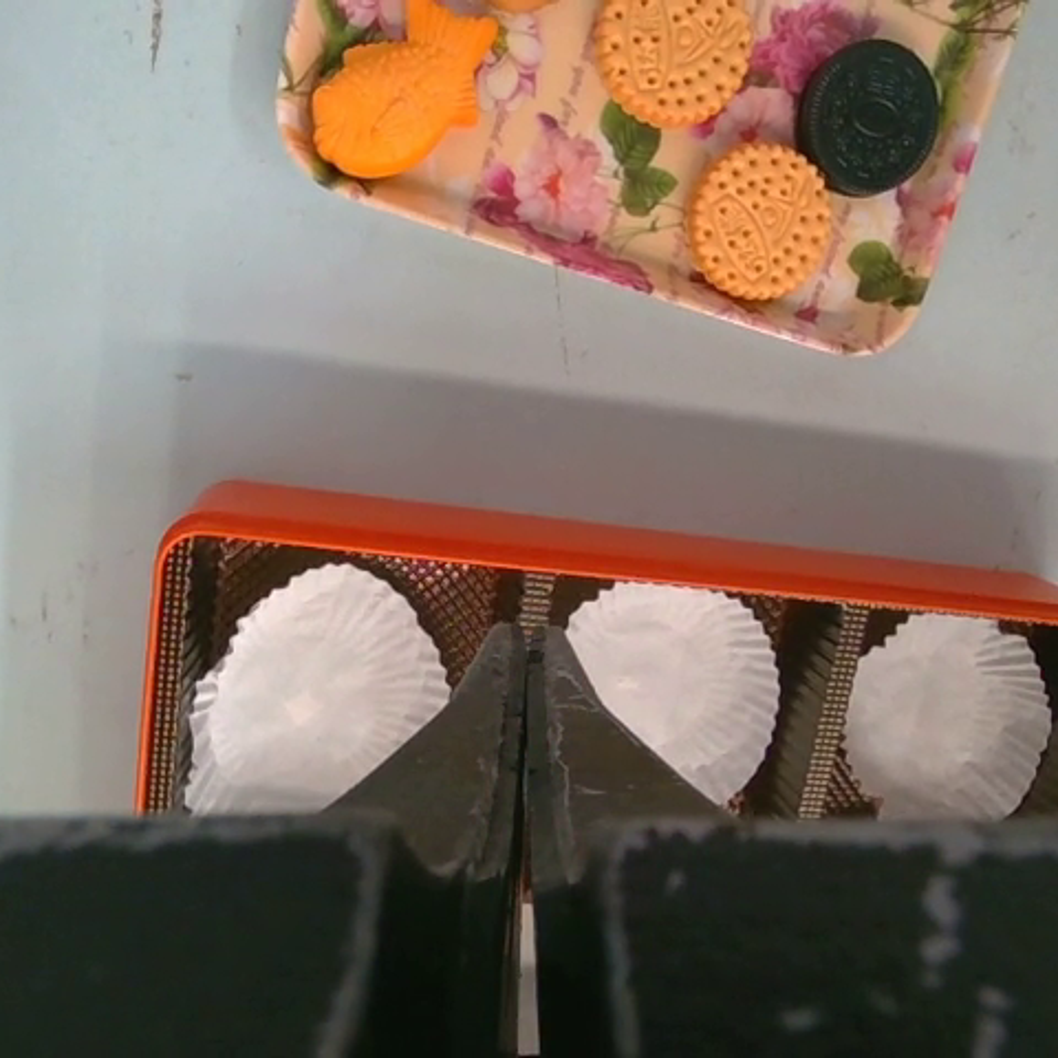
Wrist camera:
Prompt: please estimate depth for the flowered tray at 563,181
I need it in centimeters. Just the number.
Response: 29.9

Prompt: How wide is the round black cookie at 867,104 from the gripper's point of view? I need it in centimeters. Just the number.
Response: 4.6

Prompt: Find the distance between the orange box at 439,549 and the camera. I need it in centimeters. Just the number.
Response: 26.5

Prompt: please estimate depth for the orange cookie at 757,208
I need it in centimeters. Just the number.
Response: 30.0

